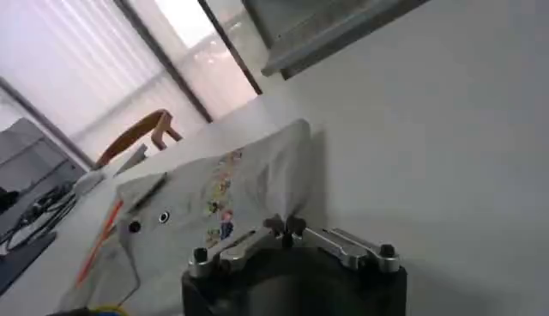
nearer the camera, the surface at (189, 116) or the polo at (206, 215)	polo at (206, 215)
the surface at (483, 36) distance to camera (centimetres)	28.8
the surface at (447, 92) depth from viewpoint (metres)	0.250
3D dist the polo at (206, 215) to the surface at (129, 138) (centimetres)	185.0
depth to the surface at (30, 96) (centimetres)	210.4
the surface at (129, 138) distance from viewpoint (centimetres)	189.9
